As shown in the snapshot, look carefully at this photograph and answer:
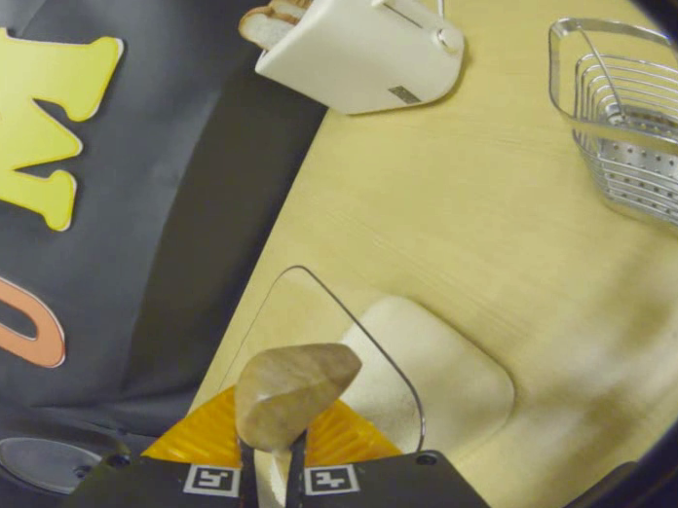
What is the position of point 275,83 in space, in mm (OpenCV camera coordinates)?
(-80, -296, 416)

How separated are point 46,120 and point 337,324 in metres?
0.533

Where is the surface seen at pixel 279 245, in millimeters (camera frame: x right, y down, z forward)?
(-95, -16, 510)

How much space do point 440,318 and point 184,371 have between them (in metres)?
0.663

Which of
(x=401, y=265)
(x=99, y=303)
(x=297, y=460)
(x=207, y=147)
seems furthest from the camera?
(x=99, y=303)

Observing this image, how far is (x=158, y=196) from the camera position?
43.3 centimetres

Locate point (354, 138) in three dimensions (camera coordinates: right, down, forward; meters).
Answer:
(0.028, -0.184, 0.427)

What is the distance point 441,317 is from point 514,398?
99mm

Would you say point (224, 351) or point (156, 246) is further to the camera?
point (224, 351)

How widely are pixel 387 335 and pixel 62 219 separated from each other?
524mm

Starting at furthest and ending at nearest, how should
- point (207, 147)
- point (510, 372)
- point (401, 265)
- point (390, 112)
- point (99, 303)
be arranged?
point (99, 303), point (207, 147), point (390, 112), point (401, 265), point (510, 372)

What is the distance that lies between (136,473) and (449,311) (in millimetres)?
240

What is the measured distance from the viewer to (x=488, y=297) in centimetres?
22.2

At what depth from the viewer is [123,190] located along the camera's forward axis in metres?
0.404

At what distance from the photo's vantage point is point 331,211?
42.1 centimetres

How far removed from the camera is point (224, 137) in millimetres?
431

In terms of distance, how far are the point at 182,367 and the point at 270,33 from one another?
77.1cm

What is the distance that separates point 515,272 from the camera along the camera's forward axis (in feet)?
0.692

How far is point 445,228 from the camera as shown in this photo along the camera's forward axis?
0.901 feet

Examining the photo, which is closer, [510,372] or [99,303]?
[510,372]

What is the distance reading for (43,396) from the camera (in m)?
0.518

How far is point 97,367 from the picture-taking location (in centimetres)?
55.0

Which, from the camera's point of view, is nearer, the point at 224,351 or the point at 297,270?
the point at 297,270
